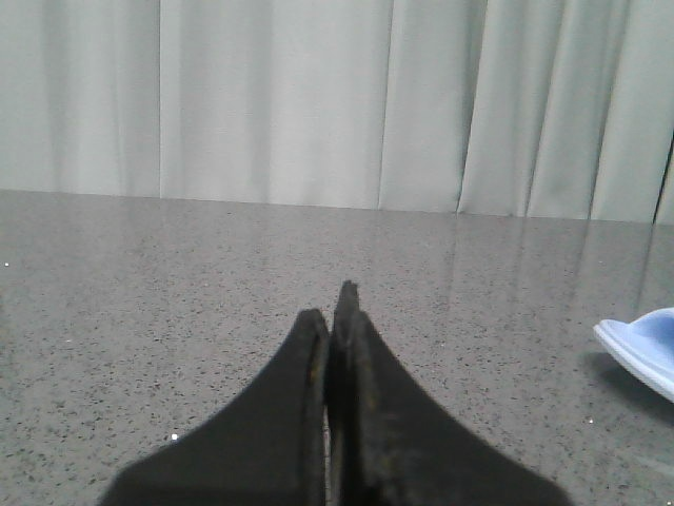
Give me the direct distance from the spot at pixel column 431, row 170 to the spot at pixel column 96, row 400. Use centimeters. ~55.9 cm
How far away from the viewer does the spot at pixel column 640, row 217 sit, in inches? Roughly 30.3 in.
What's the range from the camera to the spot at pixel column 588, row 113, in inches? Its depth is about 28.9 in.
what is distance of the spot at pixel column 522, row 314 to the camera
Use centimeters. About 42.8 cm.
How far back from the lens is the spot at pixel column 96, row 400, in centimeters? Roughly 28.8 cm from the viewpoint.
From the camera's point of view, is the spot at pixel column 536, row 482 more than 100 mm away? No.
